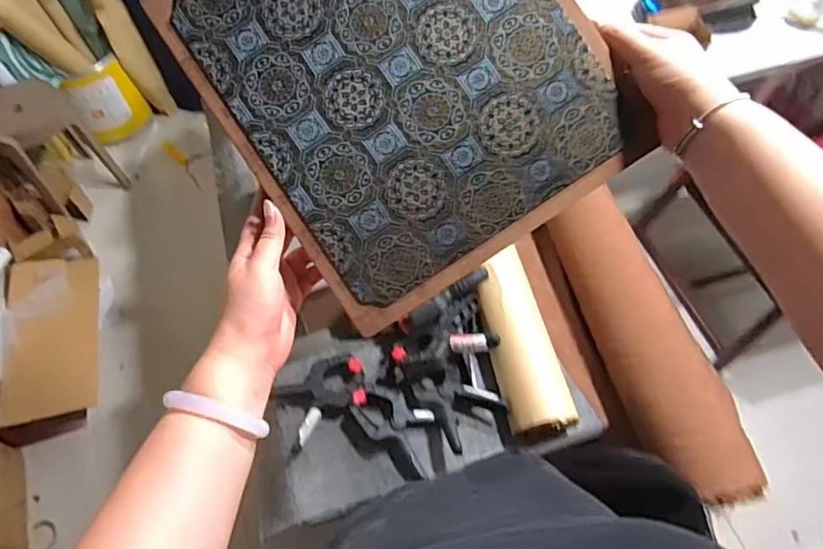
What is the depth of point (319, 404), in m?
0.846
